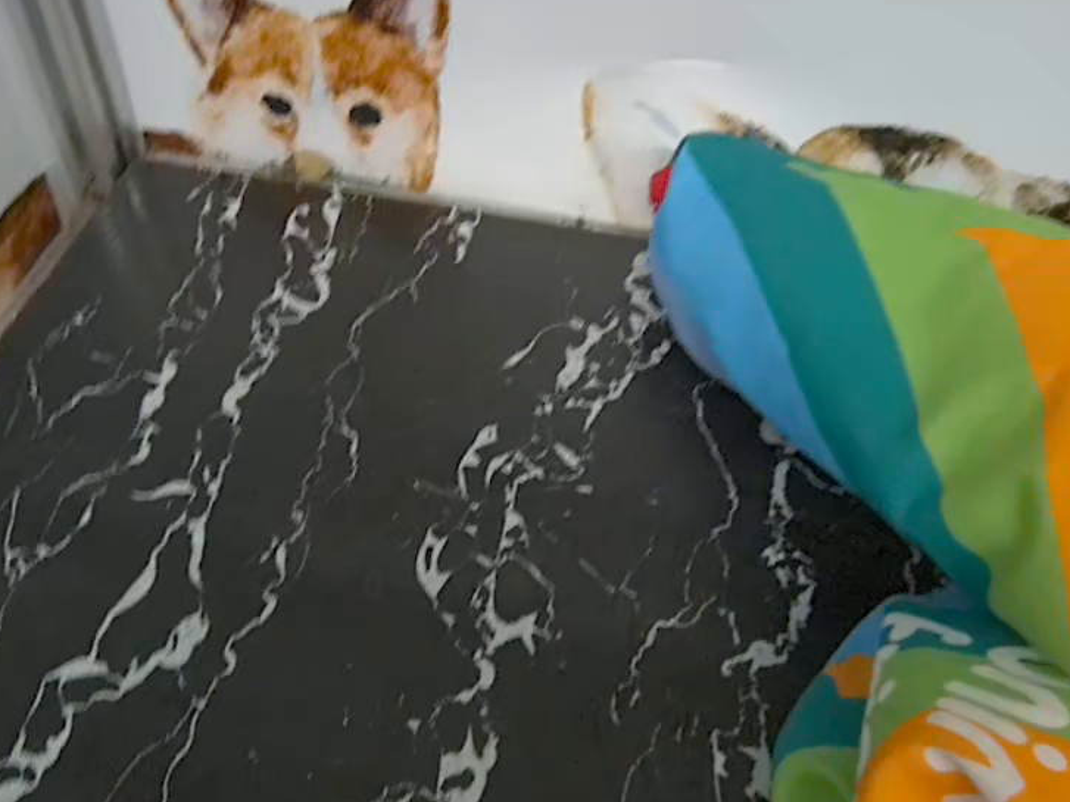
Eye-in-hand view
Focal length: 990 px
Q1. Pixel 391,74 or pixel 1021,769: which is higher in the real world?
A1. pixel 1021,769

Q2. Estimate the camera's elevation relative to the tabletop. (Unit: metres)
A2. 0.29

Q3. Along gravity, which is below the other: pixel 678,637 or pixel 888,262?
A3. pixel 678,637

